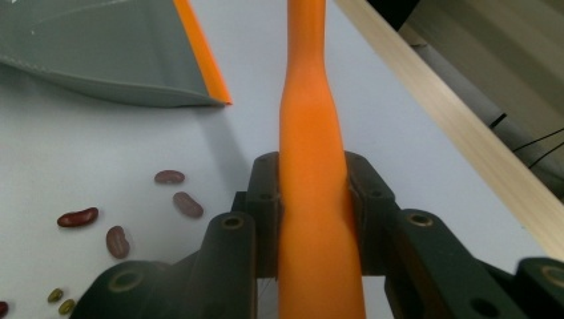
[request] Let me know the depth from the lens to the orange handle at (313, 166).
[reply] 0.086 m
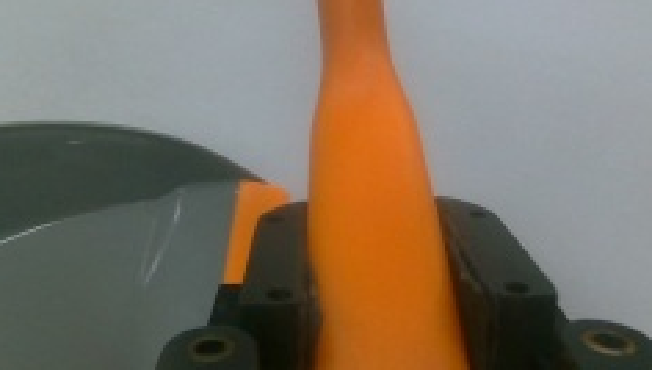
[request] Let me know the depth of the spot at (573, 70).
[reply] 0.257 m
